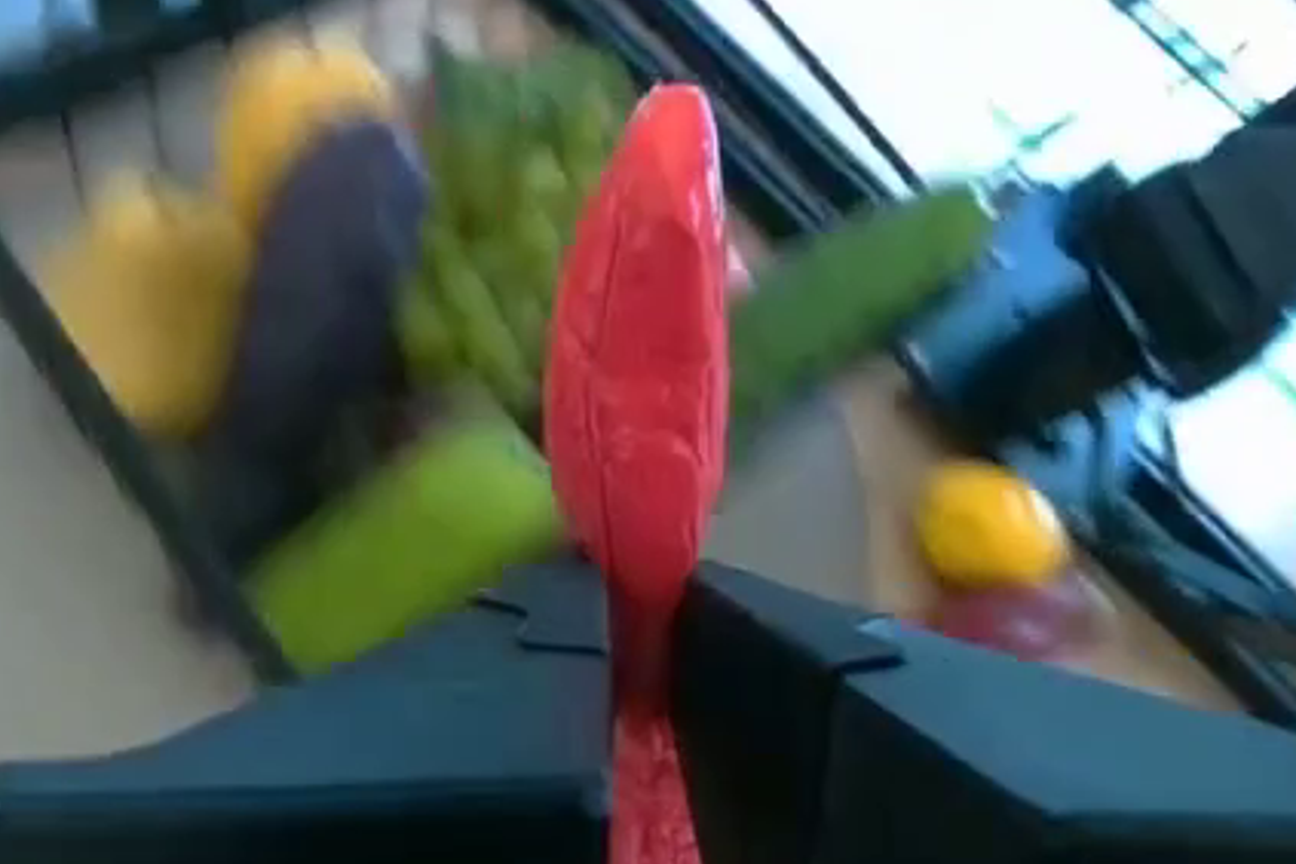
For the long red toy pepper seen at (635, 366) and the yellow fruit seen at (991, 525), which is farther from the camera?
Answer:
yellow fruit
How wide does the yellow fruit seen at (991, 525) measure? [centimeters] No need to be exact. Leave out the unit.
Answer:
6
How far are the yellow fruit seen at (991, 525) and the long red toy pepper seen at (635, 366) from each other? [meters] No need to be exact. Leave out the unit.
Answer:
0.37
